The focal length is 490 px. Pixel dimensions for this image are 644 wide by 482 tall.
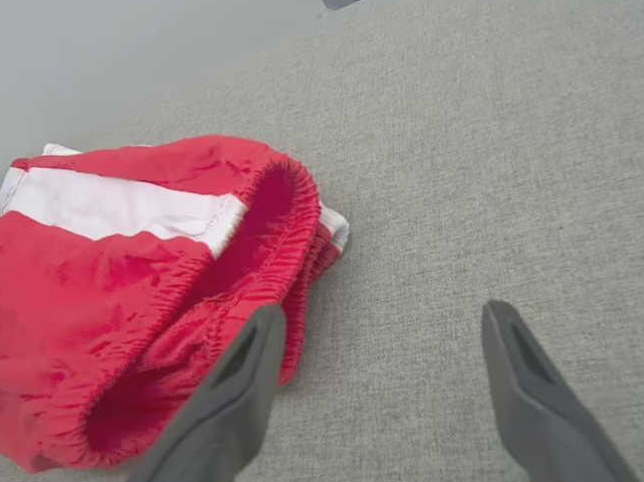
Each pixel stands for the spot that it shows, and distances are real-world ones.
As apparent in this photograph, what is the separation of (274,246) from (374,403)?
0.065 metres

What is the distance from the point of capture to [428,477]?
0.138 meters

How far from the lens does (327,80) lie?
0.290m

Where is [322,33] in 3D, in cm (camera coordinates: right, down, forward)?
(0.1, -14.4, 33.9)

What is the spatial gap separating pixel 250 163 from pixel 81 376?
0.285ft

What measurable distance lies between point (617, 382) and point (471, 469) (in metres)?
0.047

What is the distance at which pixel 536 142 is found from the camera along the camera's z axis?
0.185 metres

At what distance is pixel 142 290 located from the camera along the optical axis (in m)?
0.178

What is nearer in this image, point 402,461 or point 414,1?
point 402,461

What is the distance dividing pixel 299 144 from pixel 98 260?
0.114m

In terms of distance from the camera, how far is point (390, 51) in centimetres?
27.8

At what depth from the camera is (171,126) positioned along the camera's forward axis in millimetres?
352

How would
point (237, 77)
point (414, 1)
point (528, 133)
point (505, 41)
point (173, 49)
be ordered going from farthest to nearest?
point (173, 49) > point (237, 77) > point (414, 1) > point (505, 41) > point (528, 133)

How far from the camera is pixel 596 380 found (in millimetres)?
128

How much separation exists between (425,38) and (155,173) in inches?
6.46

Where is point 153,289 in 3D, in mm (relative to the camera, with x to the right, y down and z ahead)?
(-57, 17, 174)

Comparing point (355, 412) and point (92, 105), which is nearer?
point (355, 412)

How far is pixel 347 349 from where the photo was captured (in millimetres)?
171

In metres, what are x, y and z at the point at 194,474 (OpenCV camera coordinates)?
(-0.017, 0.032, 0.068)

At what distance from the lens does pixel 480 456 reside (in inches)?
5.27

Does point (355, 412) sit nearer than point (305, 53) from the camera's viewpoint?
Yes

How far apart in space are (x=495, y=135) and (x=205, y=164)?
4.61 inches

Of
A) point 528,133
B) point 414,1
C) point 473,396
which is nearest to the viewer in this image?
point 473,396
